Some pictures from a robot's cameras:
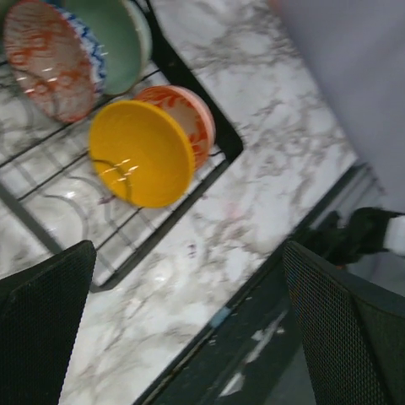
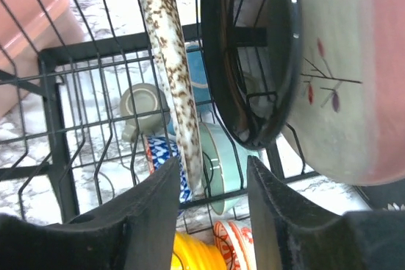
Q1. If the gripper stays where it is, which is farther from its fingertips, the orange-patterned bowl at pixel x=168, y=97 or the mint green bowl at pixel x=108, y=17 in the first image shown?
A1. mint green bowl

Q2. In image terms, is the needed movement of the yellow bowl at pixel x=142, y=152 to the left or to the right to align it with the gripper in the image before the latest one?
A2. right

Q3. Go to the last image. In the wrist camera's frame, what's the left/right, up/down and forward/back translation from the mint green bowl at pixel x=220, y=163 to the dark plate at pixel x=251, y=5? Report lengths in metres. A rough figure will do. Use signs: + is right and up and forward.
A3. +0.02, +0.12, -0.13

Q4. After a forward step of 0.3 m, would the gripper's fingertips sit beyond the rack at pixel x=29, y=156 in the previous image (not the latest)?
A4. yep

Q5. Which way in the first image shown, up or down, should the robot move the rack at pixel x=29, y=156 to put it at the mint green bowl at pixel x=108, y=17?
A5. up

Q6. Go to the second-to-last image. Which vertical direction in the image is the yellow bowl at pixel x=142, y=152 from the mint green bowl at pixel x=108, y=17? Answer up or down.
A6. down

